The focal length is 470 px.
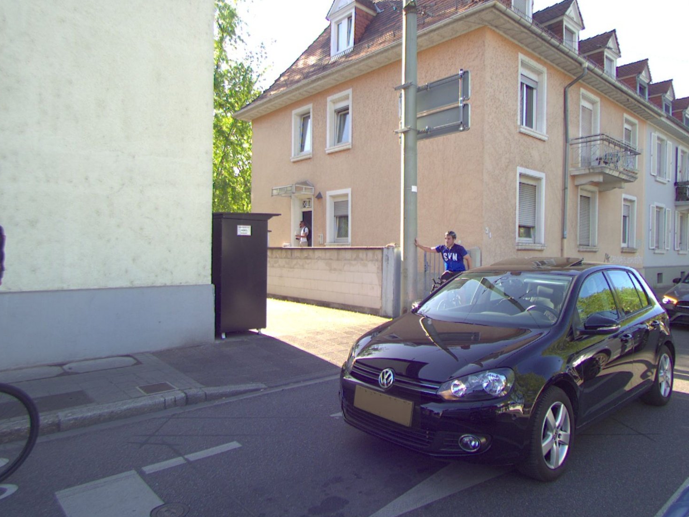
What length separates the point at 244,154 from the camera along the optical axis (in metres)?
29.9

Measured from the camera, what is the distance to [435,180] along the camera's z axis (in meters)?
13.4

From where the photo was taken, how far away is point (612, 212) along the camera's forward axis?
18077mm

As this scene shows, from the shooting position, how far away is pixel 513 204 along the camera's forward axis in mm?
13176

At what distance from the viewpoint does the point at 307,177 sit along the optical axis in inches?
701

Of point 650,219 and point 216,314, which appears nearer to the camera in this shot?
point 216,314

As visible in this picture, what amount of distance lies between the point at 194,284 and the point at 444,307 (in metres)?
3.95

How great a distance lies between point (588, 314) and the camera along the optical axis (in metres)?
4.46

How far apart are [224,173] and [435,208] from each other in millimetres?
18026

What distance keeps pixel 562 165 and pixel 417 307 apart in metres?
12.6

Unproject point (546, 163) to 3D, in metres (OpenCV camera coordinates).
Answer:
(6.16, -2.79, 14.45)

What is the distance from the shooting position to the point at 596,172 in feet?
51.0

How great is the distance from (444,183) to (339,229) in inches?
197

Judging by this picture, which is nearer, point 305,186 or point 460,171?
point 460,171

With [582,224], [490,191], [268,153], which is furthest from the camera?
[268,153]

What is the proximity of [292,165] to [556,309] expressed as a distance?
15.3 meters

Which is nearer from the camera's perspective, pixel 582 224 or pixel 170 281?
pixel 170 281

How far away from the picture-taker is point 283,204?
62.4 ft

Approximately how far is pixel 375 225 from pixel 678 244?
18.1m

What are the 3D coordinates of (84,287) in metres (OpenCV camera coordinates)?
(-3.38, 0.37, 5.95)

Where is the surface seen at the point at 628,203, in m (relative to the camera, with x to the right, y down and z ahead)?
(11.70, -2.17, 19.69)

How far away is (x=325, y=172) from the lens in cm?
1698

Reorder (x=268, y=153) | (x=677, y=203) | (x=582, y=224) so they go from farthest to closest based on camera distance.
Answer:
(x=677, y=203) > (x=268, y=153) > (x=582, y=224)
